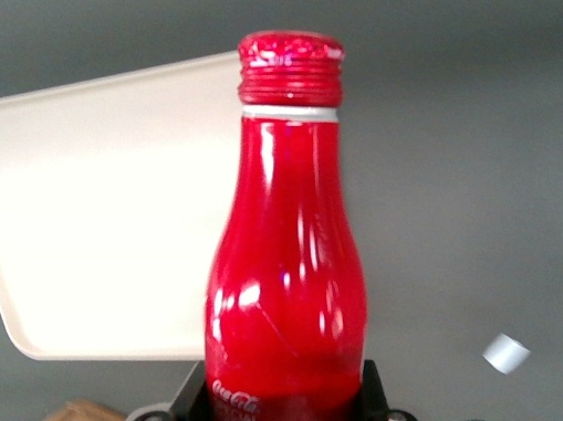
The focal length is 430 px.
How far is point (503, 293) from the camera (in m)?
0.33
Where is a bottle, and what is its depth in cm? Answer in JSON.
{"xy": [285, 295], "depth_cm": 11.0}
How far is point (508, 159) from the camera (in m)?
0.31
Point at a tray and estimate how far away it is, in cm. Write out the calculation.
Pixel: (96, 185)
Endpoints: (94, 81), (94, 358)
Apparent size = 358 - 81 = 277 px
True size ~ 27.1 cm
Distance from the camera = focal length * true size / apparent size = 430 * 27.1 / 277 = 42.1 cm
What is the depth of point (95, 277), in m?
0.41
